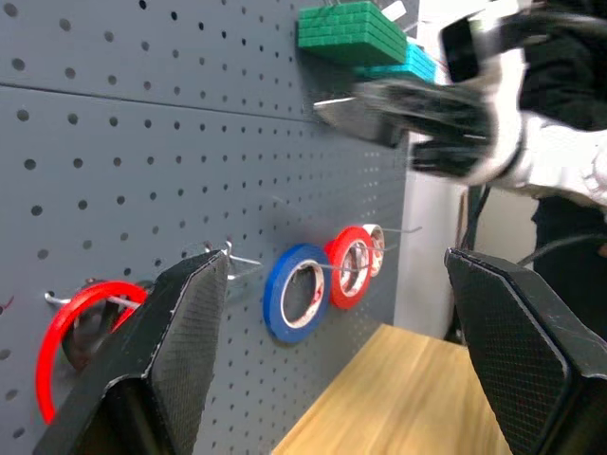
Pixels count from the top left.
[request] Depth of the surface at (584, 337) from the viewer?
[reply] The camera is 6.3 cm from the surface at (584, 337).
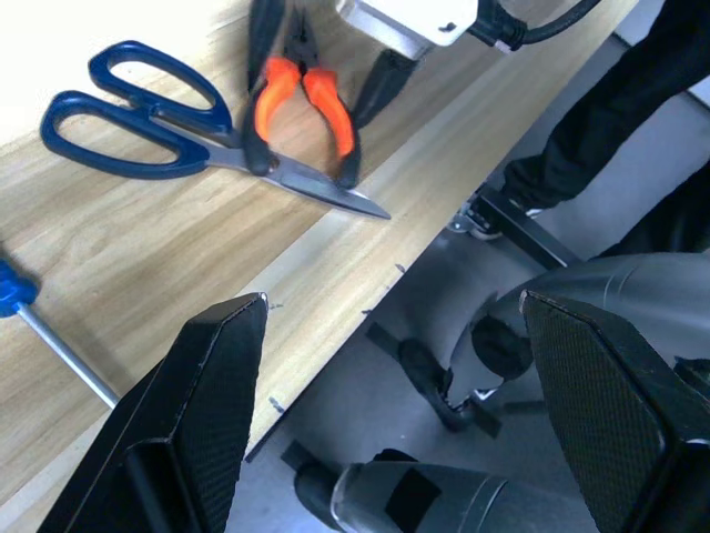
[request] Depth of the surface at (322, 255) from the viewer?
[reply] The camera is 22.7 cm from the surface at (322, 255).
